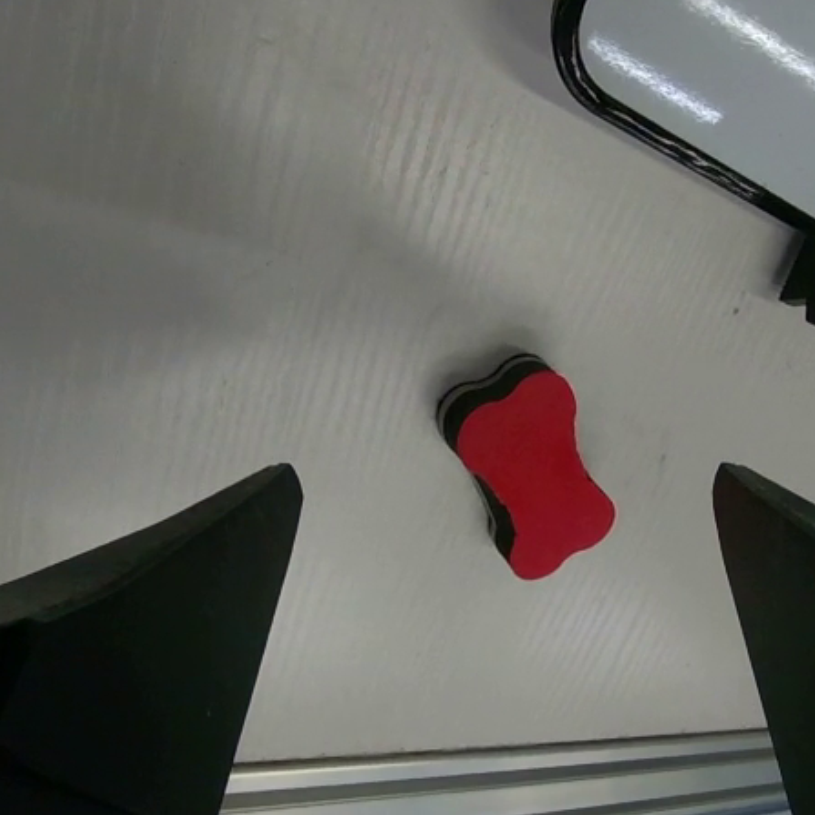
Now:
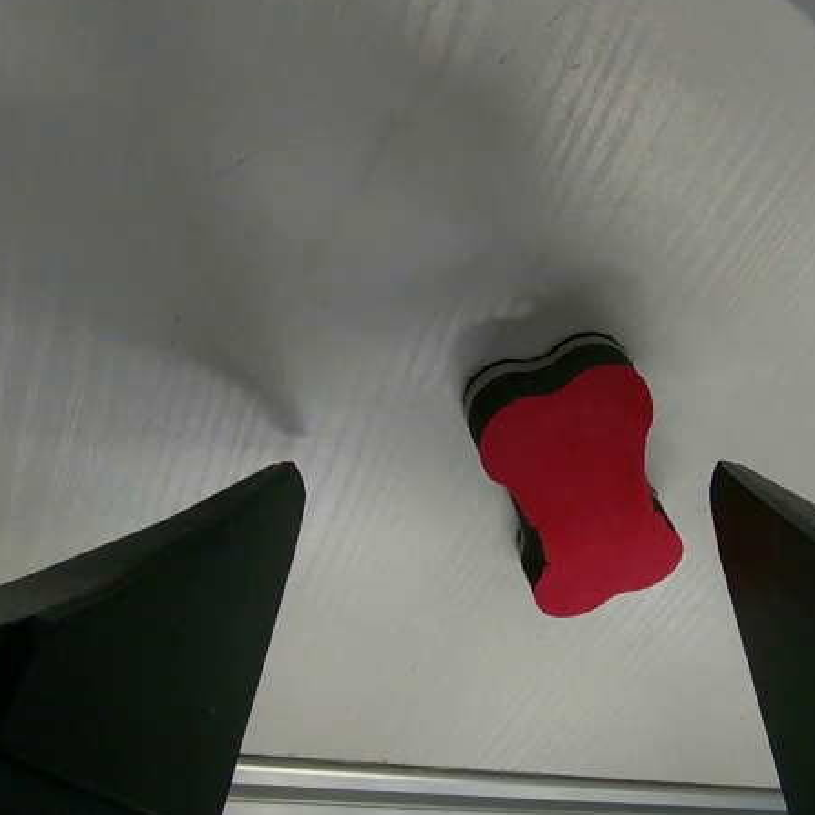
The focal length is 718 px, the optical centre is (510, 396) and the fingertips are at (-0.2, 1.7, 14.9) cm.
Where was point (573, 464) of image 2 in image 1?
[525, 450]
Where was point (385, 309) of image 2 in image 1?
[372, 355]
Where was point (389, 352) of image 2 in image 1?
[376, 387]
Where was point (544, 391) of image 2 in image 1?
[497, 398]
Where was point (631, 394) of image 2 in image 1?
[560, 394]
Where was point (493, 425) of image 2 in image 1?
[464, 429]
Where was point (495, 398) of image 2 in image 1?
[462, 409]
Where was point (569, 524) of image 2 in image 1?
[529, 500]
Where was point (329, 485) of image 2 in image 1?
[331, 494]
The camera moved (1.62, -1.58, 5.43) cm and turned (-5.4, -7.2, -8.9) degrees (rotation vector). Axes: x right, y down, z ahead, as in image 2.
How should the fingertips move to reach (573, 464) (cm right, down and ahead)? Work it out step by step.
Same point in image 1: (525, 450)
Lens distortion: small
Without the rotation = (525, 450) rotated by (5.4, 7.2, 8.9) degrees = (612, 391)
Shift in y = 391 - 464 = -73 px
Pixels from centre = 391 - 396 = -5 px
Depth = (focal length * move down - pixels from centre * move ahead) / shift = (718 * (-1.58) - (-5) * 5.43) / (-73) = (-1134.44 - (-27.15)) / (-73) = -1107.29 / (-73) = 15.2 cm
Right of the camera = (x - centre x) * depth / focal length = (573 - 510) * 15.2 / 718 = 1.3 cm
Down from the camera = (y - centre y) * depth / focal length = (464 - 396) * 15.2 / 718 = 1.4 cm
From the fingertips = (right, down, depth) - fingertips = (1.3, 1.4, 15.2) - (-0.2, 1.7, 14.9) = (1.5, -0.3, 0.3) cm
Between the fingers? yes
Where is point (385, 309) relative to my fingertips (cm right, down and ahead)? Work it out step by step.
Same point in image 1: (372, 355)
Lens distortion: small
Without the rotation = (372, 355) rotated by (5.4, 7.2, 8.9) degrees = (476, 274)
Shift in x = 476 - 385 = 91 px
Pixels from centre = 476 - 510 = -34 px
Depth = (focal length * move right - pixels from centre * move ahead) / shift = (718 * 1.62 - (-34) * 5.43) / 91 = (1163.16 - (-184.62)) / 91 = 1347.78 / 91 = 14.8 cm
Right of the camera = (x - centre x) * depth / focal length = (385 - 510) * 14.8 / 718 = -2.6 cm
Down from the camera = (y - centre y) * depth / focal length = (309 - 396) * 14.8 / 718 = -1.8 cm
From the fingertips = (right, down, depth) - fingertips = (-2.6, -1.8, 14.8) - (-0.2, 1.7, 14.9) = (-2.4, -3.5, -0.1) cm
Between the fingers? no
